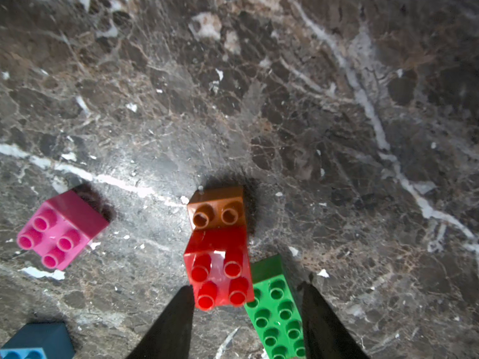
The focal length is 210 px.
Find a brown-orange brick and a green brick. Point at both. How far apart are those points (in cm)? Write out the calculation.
Brown-orange brick: at (217, 207), depth ~ 11.8 cm
Green brick: at (275, 311), depth ~ 13.7 cm
Offset across the image ~ 7.4 cm
Depth offset = 13.7 - 11.8 = 1.9 cm
Straight-line distance = sqrt(offset across the image**2 + depth offset**2) = sqrt(7.4**2 + 1.9**2) = 7.6 cm
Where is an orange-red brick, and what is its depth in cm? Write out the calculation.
Location: (218, 266)
Edge pixels: (187, 271), (249, 264)
Apparent size = sqrt((249 - 187)**2 + (271 - 264)**2) = 62 px
Real size ~ 3.0 cm
Distance from the camera = focal length * real size / apparent size = 210 * 3.0 / 62 = 10.2 cm
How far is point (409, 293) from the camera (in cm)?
15.6
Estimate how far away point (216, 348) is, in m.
0.173
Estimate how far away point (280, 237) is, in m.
0.145
